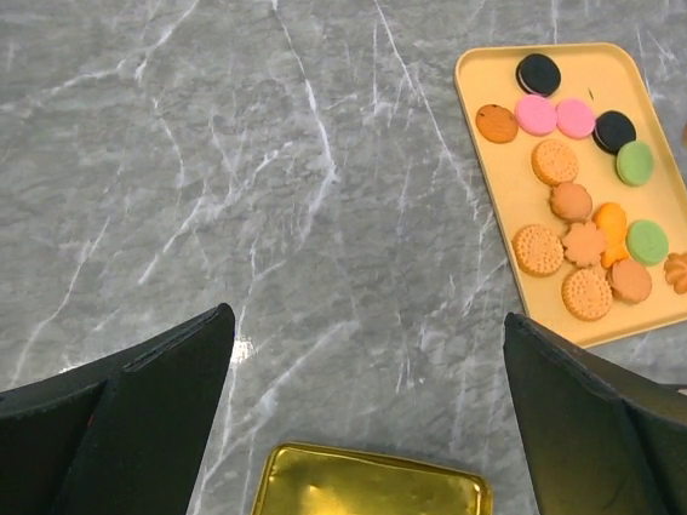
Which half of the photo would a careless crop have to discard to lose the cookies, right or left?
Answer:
right
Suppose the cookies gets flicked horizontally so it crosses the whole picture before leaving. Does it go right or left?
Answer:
left
